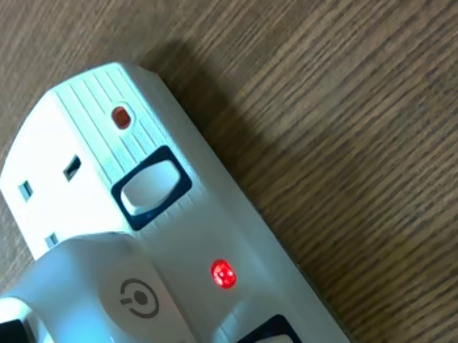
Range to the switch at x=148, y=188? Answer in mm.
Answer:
Approx. 114 millimetres.
